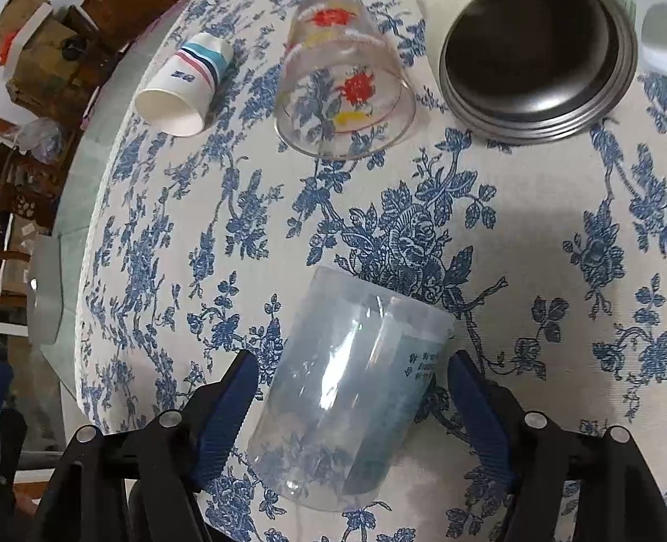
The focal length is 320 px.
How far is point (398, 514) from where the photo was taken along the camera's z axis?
4.71 inches

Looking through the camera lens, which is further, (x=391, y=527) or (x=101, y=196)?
(x=101, y=196)

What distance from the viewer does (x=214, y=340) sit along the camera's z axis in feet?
0.62

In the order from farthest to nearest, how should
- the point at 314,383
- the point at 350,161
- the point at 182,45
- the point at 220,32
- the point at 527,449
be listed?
the point at 182,45, the point at 220,32, the point at 350,161, the point at 314,383, the point at 527,449

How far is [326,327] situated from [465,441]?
0.282ft

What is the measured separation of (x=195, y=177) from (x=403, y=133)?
0.17 meters

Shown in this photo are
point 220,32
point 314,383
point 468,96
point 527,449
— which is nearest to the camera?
point 527,449

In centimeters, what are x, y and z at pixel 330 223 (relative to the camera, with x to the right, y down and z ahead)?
(-0.2, -2.5, 16.4)

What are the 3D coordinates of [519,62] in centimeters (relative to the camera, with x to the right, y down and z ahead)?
(8.8, -10.3, 11.0)

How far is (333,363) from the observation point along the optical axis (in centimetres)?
8.7

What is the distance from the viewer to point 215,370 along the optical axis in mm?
184

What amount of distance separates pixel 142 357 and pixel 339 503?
22.0 cm

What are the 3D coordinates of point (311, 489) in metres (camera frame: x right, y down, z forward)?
(-0.008, 0.070, 0.084)

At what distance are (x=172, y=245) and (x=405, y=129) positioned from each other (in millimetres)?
190

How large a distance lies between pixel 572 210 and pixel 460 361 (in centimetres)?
8.7

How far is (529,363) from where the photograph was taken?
11.0 centimetres

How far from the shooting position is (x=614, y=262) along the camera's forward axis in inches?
3.83

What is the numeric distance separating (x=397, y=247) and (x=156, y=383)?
0.21 metres

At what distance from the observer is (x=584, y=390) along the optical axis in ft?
0.31

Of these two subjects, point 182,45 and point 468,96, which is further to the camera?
point 182,45

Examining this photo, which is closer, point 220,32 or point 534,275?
point 534,275

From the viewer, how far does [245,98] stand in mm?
225

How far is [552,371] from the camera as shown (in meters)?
0.10
